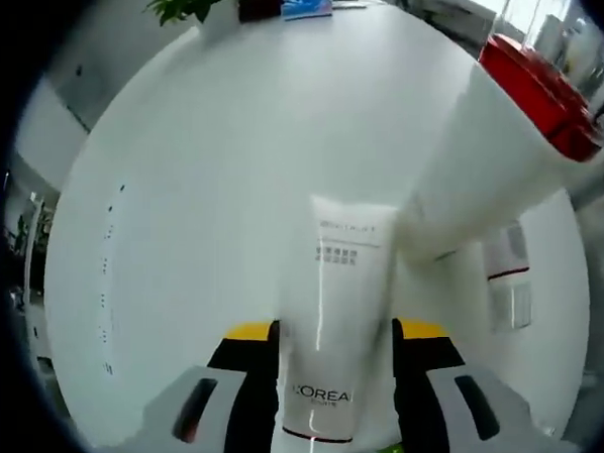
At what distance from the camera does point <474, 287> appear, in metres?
Looks like 0.112 metres.
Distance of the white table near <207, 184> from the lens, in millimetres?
Approximately 179 millimetres.
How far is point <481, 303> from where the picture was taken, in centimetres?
Around 10.7 centimetres.
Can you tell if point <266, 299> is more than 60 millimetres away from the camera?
yes
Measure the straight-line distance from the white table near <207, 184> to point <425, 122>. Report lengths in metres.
0.219 metres
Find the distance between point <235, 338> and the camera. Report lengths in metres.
0.086 metres from the camera.
